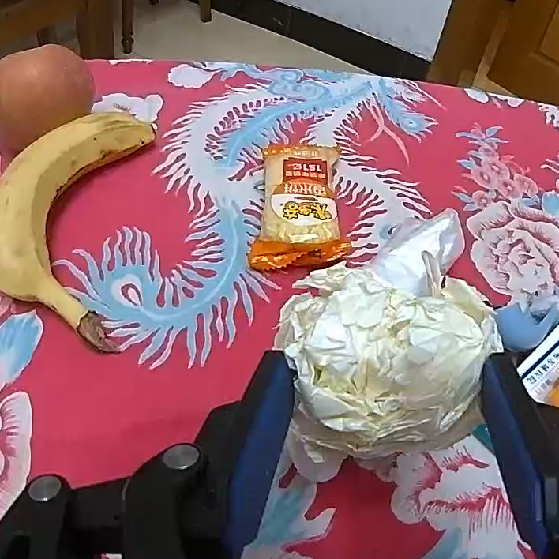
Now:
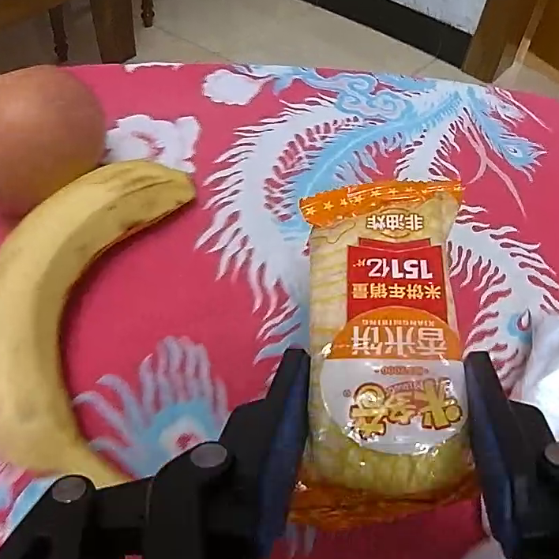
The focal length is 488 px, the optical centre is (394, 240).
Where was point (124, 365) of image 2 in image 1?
[91, 243]
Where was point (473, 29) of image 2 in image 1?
[431, 56]
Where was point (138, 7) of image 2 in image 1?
[119, 34]
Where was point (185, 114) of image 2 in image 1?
[153, 93]
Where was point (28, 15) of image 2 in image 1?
[20, 33]
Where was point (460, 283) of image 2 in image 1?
[345, 202]
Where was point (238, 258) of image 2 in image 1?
[181, 181]
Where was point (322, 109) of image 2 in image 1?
[256, 91]
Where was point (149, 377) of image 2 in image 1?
[108, 249]
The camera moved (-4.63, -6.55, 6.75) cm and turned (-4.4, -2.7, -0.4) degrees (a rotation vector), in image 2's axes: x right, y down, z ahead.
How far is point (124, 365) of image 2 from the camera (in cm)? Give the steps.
In image 1: (91, 243)
Lens distortion: too large to triangulate
Estimated depth ≈ 16.2 cm
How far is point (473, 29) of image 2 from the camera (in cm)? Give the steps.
In image 1: (431, 56)
Lens distortion: too large to triangulate
Estimated depth ≈ 137.8 cm
